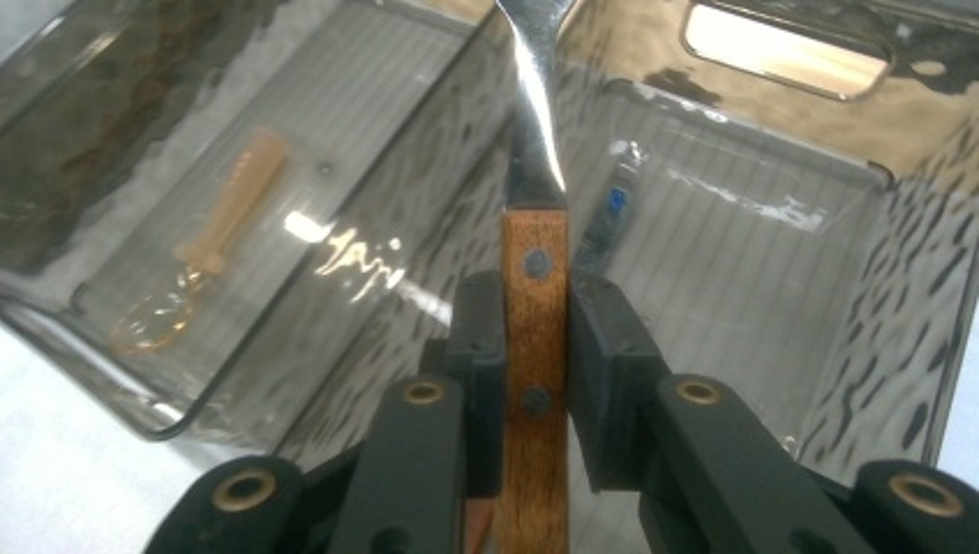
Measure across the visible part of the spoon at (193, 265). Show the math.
Real size ≈ 12.8 cm
Edges: (129, 354), (283, 143)
Size in the image = sqrt((283 - 129)^2 + (354 - 143)^2) = 261 px
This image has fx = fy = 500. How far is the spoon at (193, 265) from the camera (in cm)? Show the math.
Depth = focal length * real size / size in the image = 500 * 12.8 / 261 = 24.5 cm
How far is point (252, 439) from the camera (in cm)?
18.7
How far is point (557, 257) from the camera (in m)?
0.084
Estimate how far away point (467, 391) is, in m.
0.070
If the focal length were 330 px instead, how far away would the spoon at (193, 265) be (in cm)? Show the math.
Depth = focal length * real size / size in the image = 330 * 12.8 / 261 = 16.2 cm
